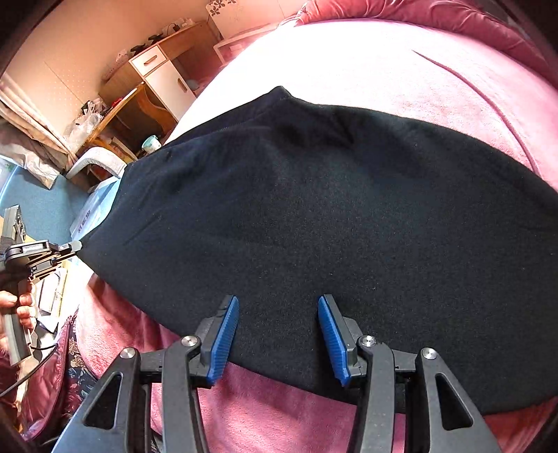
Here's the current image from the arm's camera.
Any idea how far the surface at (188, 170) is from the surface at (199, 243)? About 88 millimetres, straight-line.
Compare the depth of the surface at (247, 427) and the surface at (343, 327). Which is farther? The surface at (247, 427), it's more distant.
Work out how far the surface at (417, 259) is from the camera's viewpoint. Close to 101 millimetres.
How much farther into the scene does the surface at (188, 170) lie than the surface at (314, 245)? Just about 67 millimetres.
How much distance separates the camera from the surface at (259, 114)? 183 millimetres from the camera.
